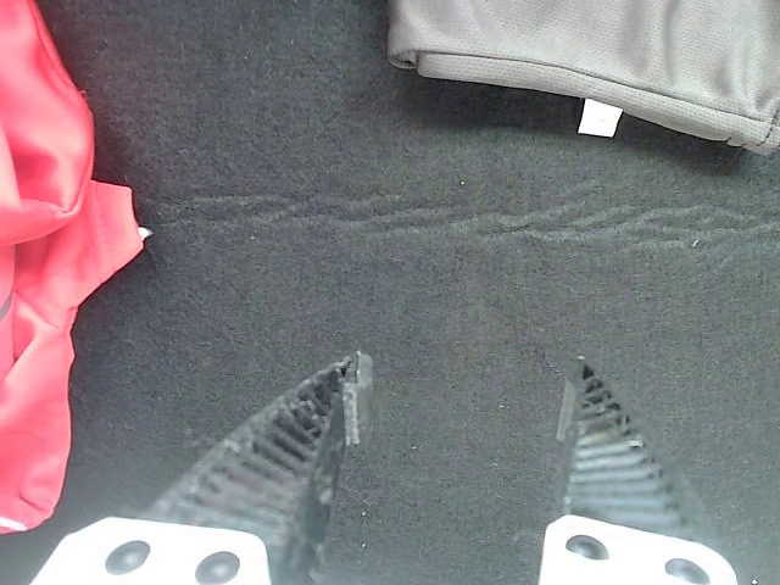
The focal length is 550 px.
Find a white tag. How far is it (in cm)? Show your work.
Position in the image: (600, 116)
Endpoints: (583, 115), (617, 124)
Apparent size = √((617 − 583)² + (124 − 115)²) = 35 px
Physical size ≈ 1.4 cm
Distance from the camera = focal length × physical size ÷ apparent size = 550 × 1.4 ÷ 35 = 22.0 cm
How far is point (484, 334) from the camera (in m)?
0.231
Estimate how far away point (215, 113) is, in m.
0.215
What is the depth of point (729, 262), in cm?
23.2
